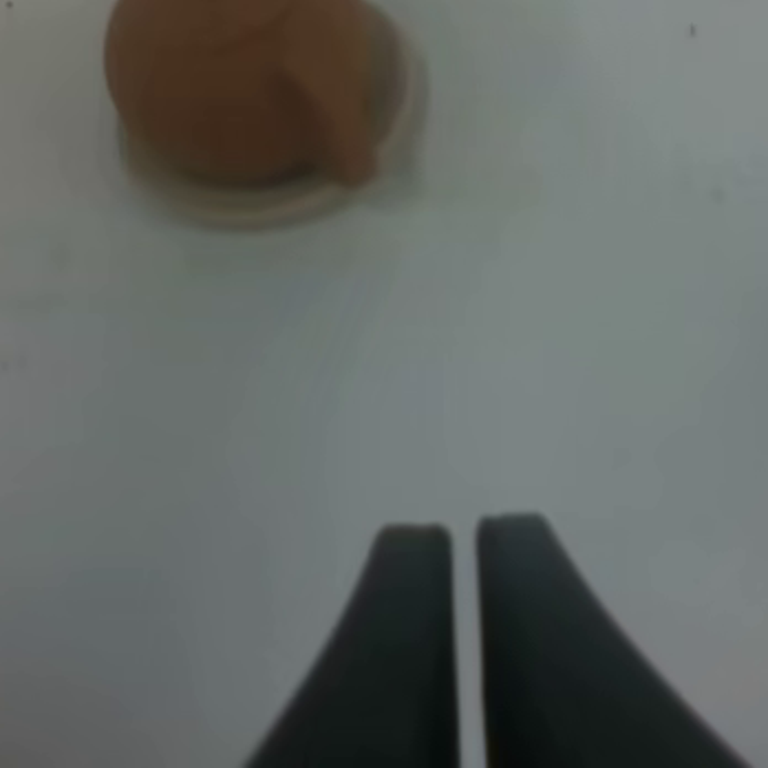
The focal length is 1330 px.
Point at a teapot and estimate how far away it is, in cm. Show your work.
Position in the image: (237, 49)
Edges: (104, 47), (368, 63)
Span in the image = √((368 − 104)² + (63 − 47)²) = 264 px
True span ≈ 8.9 cm
Depth = focal length × true span ÷ span in the image = 1330 × 8.9 ÷ 264 = 44.8 cm
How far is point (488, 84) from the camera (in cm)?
46.6
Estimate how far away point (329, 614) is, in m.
0.358
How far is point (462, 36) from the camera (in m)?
0.483
